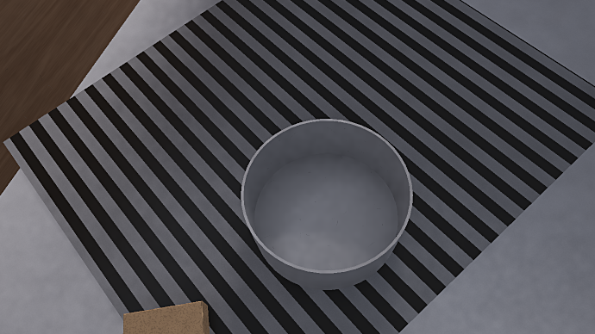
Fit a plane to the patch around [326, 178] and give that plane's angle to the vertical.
Around 90°
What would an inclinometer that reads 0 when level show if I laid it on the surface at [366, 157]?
Around 88°
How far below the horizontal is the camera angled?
Around 61°
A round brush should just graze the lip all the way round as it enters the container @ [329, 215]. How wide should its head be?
Around 5.0 inches
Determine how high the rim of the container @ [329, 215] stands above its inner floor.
Around 2.0 inches
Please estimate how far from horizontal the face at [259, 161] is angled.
Around 89°
